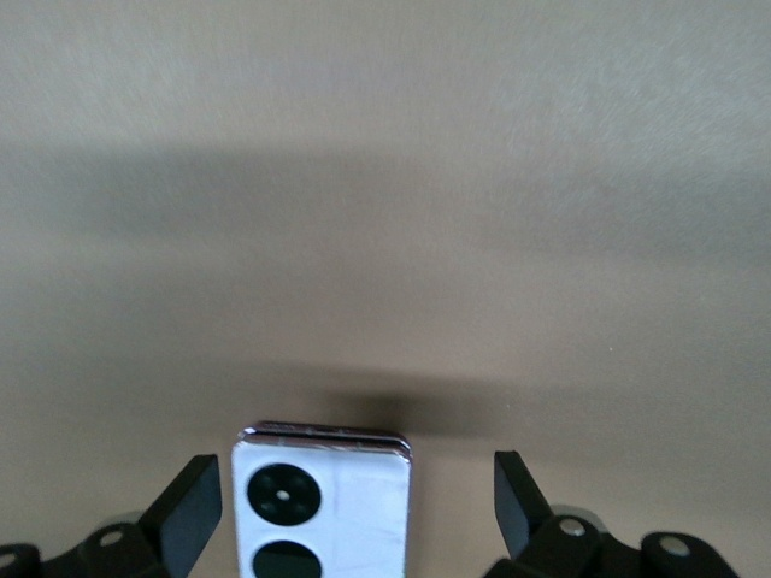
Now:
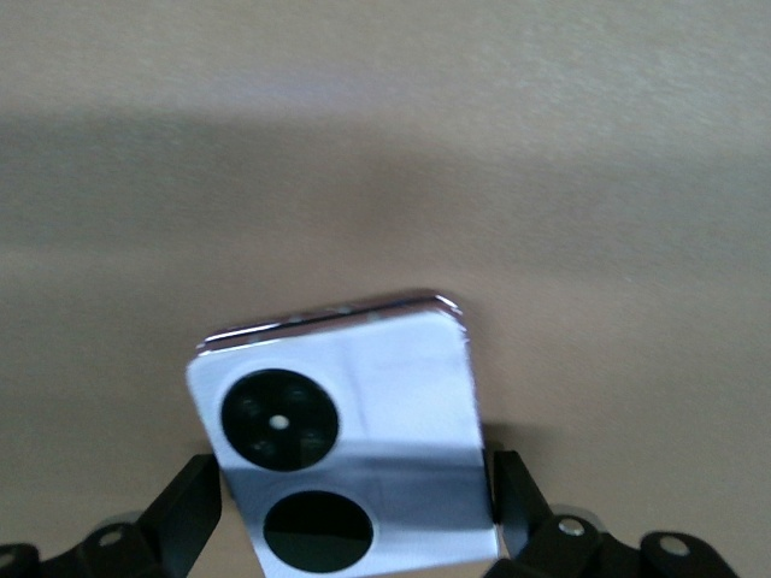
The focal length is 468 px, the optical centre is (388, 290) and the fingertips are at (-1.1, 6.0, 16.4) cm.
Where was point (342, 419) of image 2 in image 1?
[322, 502]
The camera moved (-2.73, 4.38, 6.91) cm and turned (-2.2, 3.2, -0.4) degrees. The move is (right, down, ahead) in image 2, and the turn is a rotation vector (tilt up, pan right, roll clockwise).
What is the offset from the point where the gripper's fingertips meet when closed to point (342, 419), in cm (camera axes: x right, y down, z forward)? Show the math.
Same point in image 1: (322, 502)
Lens distortion: small
With the camera's turn undone = (322, 502) rotated by (2.2, -3.2, 0.4) degrees = (295, 482)
Shift in y = 482 - 419 = 63 px
Pixels from centre = 482 - 290 = 192 px
Depth = (focal length · move down - pixels from centre · move ahead) / shift = (468 · 4.38 - 192 · 6.91) / 63 = (2049.84 - 1326.72) / 63 = 723.12 / 63 = 11.5 cm
Right of the camera = (x - centre x) · depth / focal length = (342 - 388) · 11.5 / 468 = -1.1 cm
Down from the camera = (y - centre y) · depth / focal length = (419 - 290) · 11.5 / 468 = 3.2 cm
Offset = (right, down, depth) - fingertips = (-1.1, 3.2, 11.5) - (-1.1, 6.0, 16.4) = (0.0, -2.8, -4.9) cm
Between the fingers? no
